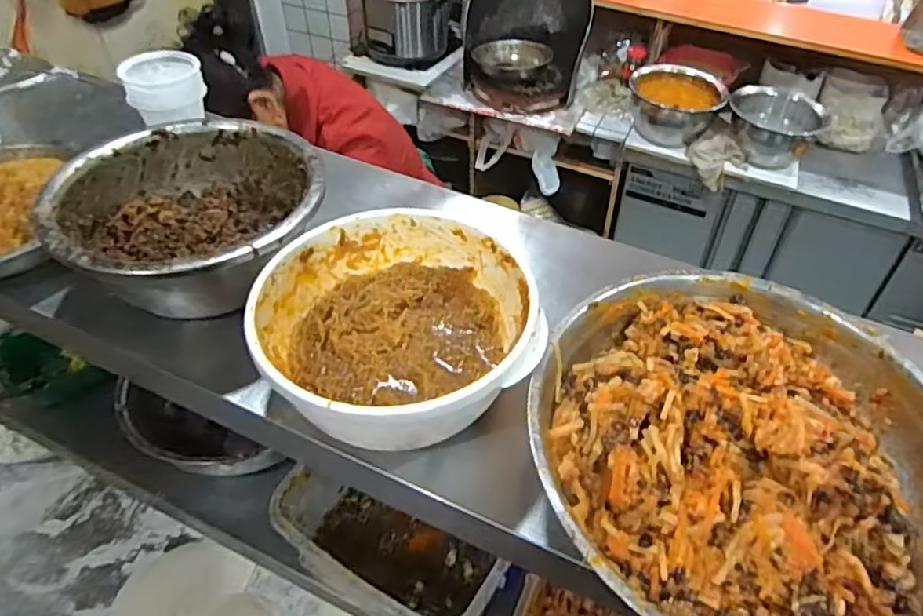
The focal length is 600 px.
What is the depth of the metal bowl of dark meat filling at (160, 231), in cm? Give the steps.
Opposite edges: (32, 215), (313, 215)
True span ~ 22.1 cm
Span in pixels = 313 - 32 = 281 px
Depth = focal length * true span / span in pixels = 600 * 22.1 / 281 = 47.2 cm
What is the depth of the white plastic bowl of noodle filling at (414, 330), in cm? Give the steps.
Opposite edges: (242, 330), (547, 330)
True span ~ 20.8 cm
Span in pixels = 547 - 242 = 305 px
Depth = focal length * true span / span in pixels = 600 * 20.8 / 305 = 40.9 cm
